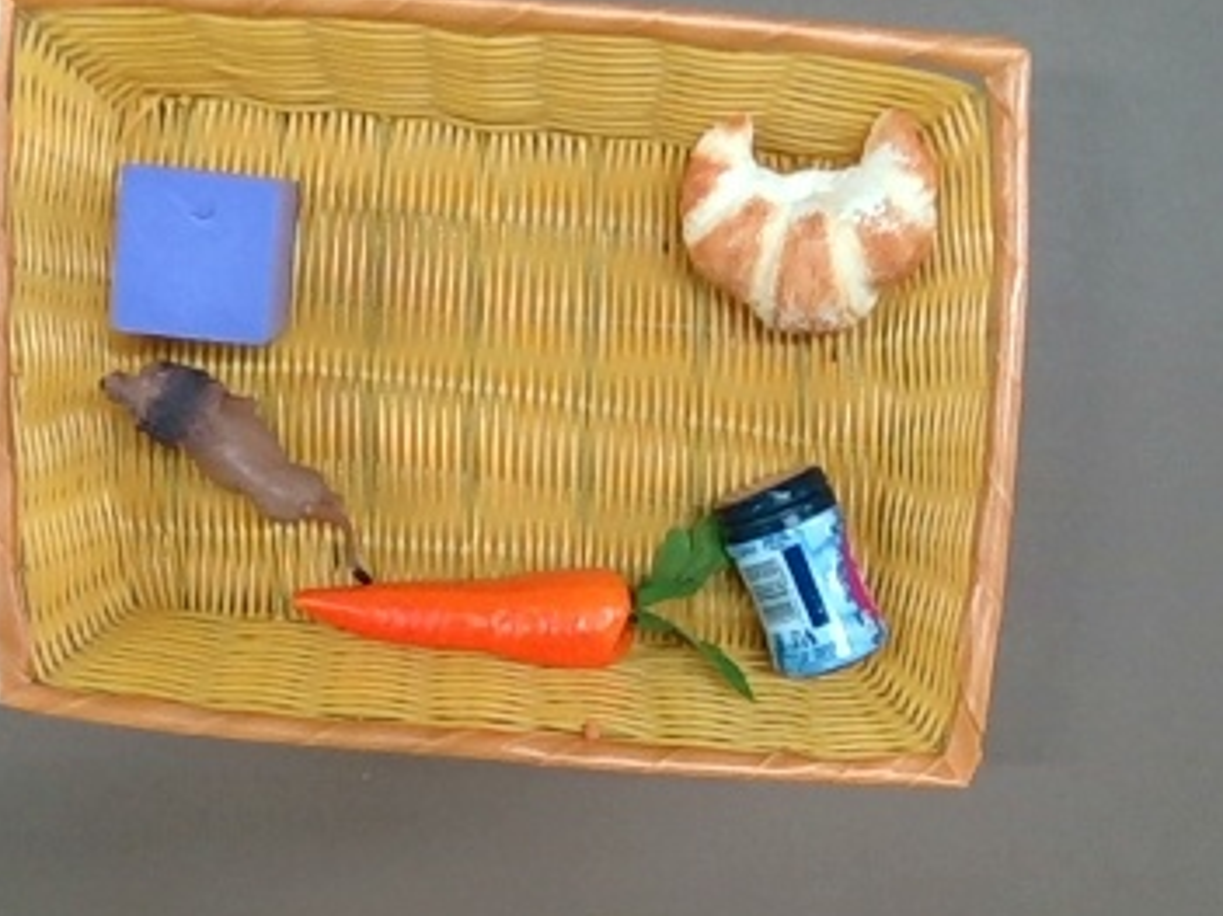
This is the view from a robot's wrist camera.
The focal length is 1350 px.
> If you covered the right half of this photo with your hand, would most of the croissant still be visible?
no
> After turning this image a quarter turn counterclockwise, is the croissant below or above the carrot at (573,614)?
above
